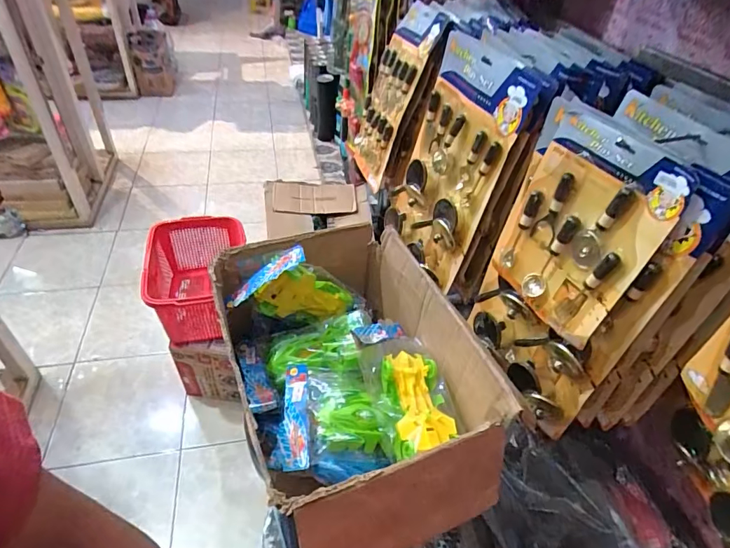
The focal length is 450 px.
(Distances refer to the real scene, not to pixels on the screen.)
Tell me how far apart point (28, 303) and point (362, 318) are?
1.655 m

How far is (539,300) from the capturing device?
0.692 meters

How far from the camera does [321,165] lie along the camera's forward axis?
2.556 m

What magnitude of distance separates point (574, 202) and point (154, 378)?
4.694 feet

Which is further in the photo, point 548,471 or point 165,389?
point 165,389

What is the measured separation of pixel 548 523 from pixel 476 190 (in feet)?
2.024

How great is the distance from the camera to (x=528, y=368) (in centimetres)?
76.2

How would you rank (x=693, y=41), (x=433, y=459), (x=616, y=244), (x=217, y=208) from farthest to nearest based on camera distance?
(x=217, y=208) > (x=693, y=41) > (x=616, y=244) > (x=433, y=459)

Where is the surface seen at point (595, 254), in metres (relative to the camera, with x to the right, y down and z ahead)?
(0.311, -0.026, 0.601)

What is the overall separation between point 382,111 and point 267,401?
754 millimetres

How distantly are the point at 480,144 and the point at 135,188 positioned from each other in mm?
2139

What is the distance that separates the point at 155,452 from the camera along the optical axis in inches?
54.68

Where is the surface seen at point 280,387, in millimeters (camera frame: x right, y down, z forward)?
(-137, 183, 722)

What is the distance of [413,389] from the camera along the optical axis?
66.2 cm

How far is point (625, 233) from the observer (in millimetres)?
568

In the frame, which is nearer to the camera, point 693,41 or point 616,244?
point 616,244

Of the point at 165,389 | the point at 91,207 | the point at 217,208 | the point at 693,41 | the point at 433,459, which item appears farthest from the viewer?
the point at 217,208

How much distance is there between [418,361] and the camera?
690 mm

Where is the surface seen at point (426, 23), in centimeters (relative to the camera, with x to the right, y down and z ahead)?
(14.2, -57.9, 102.9)

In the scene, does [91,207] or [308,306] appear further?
[91,207]

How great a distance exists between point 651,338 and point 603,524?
34.1 centimetres

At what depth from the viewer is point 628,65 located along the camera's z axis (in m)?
0.744

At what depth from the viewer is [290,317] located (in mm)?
778
